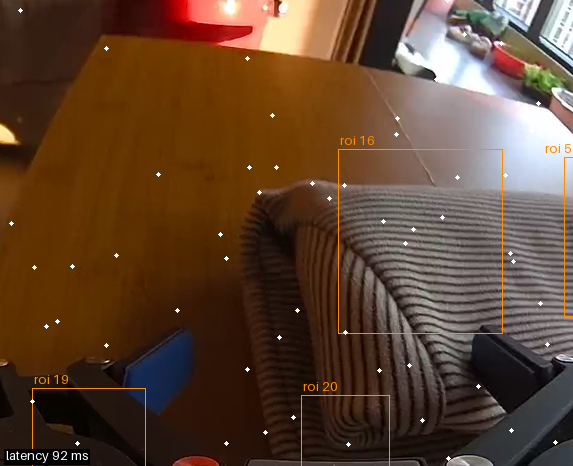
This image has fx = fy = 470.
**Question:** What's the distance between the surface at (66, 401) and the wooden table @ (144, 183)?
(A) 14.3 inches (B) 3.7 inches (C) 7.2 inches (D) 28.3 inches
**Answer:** C

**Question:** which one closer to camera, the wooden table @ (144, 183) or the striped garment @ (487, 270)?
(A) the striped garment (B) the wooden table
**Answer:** A

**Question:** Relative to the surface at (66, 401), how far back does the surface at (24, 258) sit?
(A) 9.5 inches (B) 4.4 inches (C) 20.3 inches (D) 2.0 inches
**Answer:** B

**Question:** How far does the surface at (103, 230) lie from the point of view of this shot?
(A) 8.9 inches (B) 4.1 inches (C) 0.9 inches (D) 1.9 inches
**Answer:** A

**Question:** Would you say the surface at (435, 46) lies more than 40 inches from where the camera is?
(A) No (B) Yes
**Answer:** B

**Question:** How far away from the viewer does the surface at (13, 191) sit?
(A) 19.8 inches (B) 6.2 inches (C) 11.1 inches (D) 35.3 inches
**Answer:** D

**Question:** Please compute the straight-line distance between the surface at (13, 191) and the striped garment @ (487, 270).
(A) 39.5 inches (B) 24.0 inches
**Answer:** A

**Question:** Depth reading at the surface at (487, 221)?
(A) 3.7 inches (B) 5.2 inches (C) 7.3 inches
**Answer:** C

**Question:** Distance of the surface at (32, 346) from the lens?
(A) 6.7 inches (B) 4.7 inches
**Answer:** A

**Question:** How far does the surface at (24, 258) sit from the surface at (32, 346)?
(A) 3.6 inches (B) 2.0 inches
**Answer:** B

